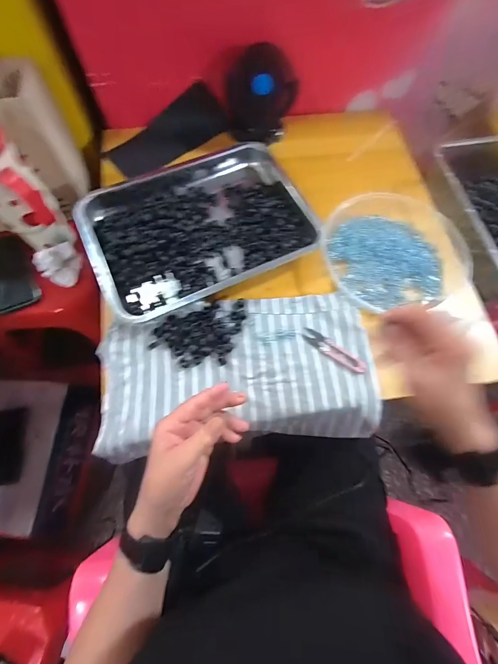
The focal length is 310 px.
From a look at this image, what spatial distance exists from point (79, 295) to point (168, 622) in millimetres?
518

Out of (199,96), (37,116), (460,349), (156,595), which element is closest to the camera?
(460,349)

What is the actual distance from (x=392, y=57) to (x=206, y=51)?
0.392 metres

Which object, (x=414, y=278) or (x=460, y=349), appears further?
(x=414, y=278)

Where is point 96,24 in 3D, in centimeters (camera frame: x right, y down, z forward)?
(-24.9, -49.9, 51.0)

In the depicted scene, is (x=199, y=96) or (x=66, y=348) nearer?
(x=199, y=96)

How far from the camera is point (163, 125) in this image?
0.605m

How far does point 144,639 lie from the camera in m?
0.305

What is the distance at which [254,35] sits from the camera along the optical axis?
0.639 meters

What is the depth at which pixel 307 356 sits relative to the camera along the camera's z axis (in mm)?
462

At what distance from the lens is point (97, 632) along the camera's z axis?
0.301 meters

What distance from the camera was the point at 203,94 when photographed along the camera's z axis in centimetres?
58.1

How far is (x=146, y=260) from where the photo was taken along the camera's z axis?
1.639 ft

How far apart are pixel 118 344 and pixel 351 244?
40.3cm

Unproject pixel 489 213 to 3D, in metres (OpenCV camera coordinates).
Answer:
(0.416, -0.205, 0.542)

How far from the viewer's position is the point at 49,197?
0.529 metres

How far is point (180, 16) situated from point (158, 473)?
77.4 cm

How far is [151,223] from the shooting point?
1.660 feet

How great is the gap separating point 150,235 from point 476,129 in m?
0.803

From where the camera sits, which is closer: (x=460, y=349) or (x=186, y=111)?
(x=460, y=349)

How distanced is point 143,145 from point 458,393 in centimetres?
67.0

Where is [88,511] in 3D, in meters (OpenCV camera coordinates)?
(-0.435, 0.488, 0.854)

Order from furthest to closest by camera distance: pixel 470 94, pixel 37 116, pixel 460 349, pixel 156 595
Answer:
pixel 470 94 → pixel 37 116 → pixel 156 595 → pixel 460 349
